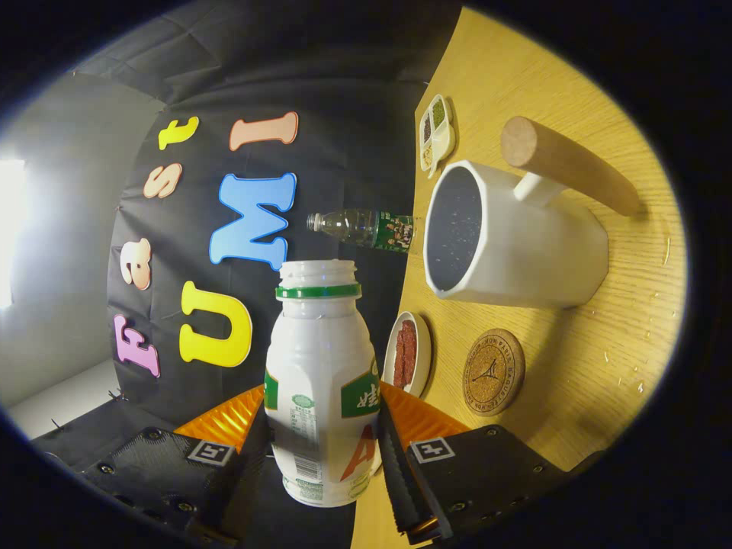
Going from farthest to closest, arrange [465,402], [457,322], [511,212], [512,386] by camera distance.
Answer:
[457,322] > [465,402] > [512,386] > [511,212]

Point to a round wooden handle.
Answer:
(568, 164)

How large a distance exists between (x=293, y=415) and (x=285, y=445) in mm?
27

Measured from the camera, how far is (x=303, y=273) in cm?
9.4

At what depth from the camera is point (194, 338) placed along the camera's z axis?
0.720 m

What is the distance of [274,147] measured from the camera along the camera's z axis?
74.2 cm

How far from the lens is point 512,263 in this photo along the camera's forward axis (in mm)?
89

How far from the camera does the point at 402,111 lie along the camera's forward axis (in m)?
0.748

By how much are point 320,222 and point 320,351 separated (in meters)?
0.312

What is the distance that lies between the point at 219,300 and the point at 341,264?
80.2cm

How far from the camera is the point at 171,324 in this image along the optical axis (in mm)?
719

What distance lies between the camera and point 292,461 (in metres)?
0.087

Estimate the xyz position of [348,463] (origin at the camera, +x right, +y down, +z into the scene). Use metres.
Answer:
(-0.003, 0.105, 0.088)

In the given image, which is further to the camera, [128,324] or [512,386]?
[128,324]

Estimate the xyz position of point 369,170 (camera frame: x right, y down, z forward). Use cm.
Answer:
(2.2, -38.9, 75.4)

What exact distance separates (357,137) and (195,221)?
26.55 inches

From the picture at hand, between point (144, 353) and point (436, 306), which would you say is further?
point (144, 353)

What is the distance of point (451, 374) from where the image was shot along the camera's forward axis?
10.31 inches
